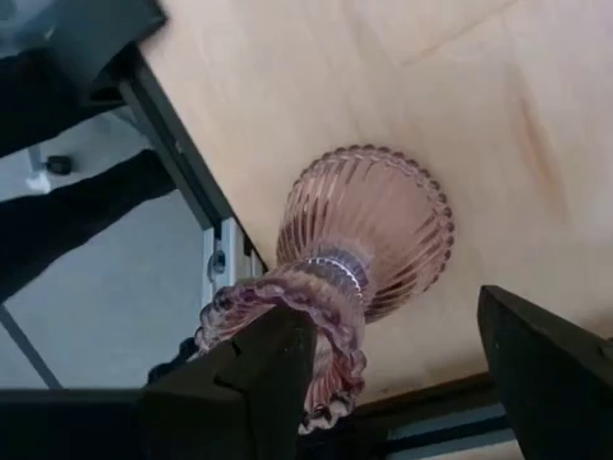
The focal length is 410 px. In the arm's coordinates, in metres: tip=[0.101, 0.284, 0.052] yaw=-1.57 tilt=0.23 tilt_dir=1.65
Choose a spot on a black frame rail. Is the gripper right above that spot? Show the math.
Black frame rail: pixel (189, 166)
Going straight down, the gripper lands at: (411, 253)
Gap right in the image ≈ -0.095 m
Gap up in the image ≈ 0.020 m
Image right, in the arm's axes = (cos(yaw), sin(yaw)) = (cos(-1.57), sin(-1.57)) = (0.001, -1.000)
Image up, in the arm's axes = (-sin(yaw), cos(yaw)) = (1.000, 0.001)
Move = gap right × image right + gap up × image up = -0.095 × (0.001, -1.000) + 0.020 × (1.000, 0.001) = (0.020, 0.095) m
New position = tip + move = (0.101, 0.284) + (0.020, 0.095) = (0.121, 0.379) m
Distance to move = √(0.020² + 0.095²) = 0.097 m
Lined up (within 0.02 m)? 0.097 ≥ 0.02, so no
